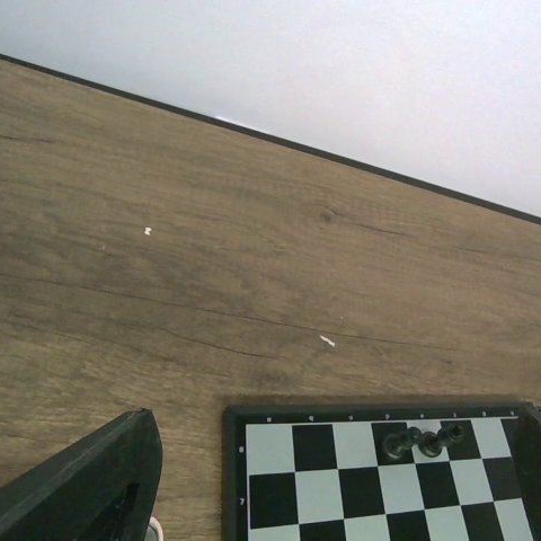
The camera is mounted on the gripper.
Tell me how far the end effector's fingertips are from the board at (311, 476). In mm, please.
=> Looks like 232 mm.
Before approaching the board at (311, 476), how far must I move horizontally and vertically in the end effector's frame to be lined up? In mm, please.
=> To line the gripper up with the board at (311, 476) in its own frame, it should move 17 mm to the left and 181 mm down.
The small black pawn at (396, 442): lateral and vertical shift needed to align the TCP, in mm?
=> It needs 45 mm to the right and 179 mm down.
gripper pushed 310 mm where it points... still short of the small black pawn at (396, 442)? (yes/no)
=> No
